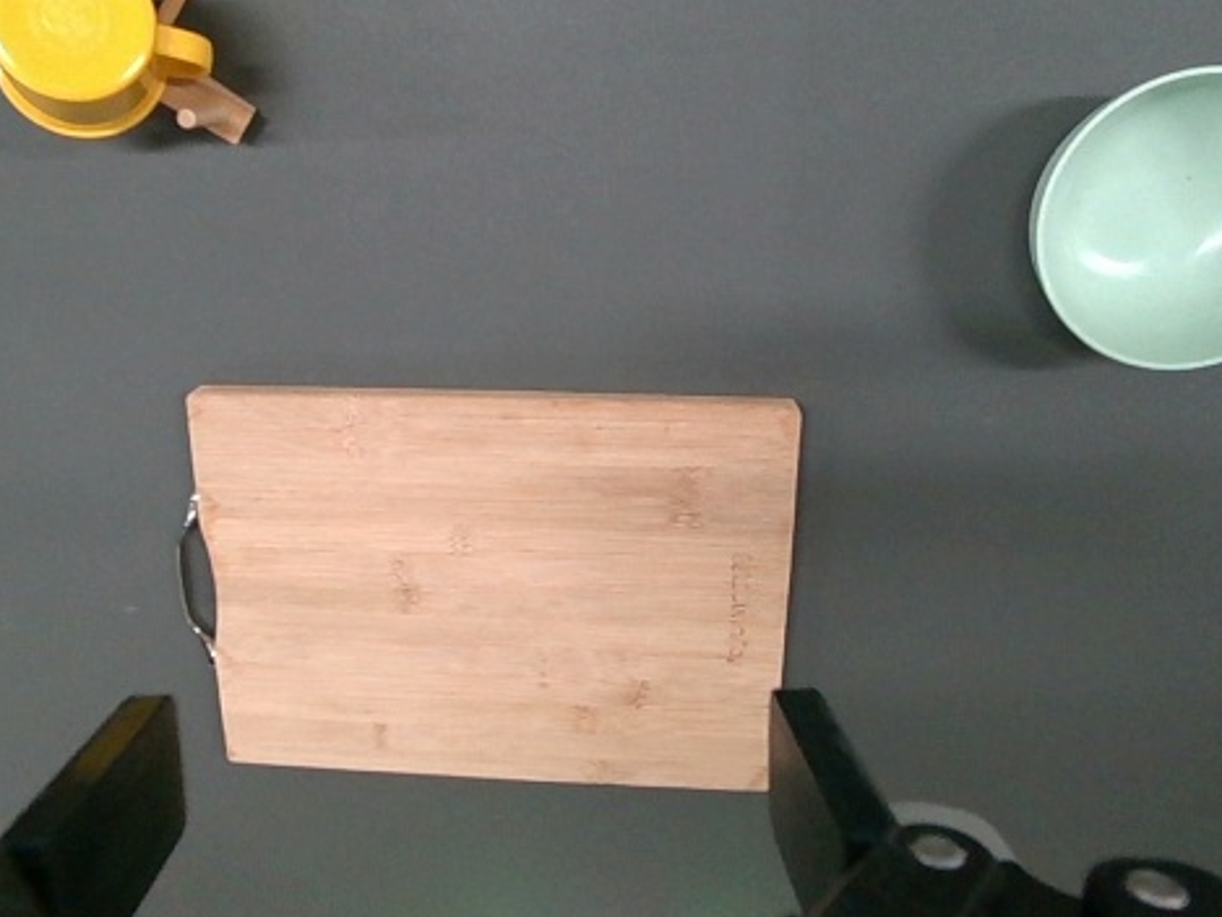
1. The wooden cutting board: how wide?
A) 11.0 centimeters
B) 6.4 centimeters
C) 32.3 centimeters
D) 18.9 centimeters
C
2. please estimate depth for the wooden cutting board
A) 29.9 centimeters
B) 56.7 centimeters
B
3. Which is farther from the spot the photo was taken from, the bowl or the yellow cup?
A) the yellow cup
B) the bowl
B
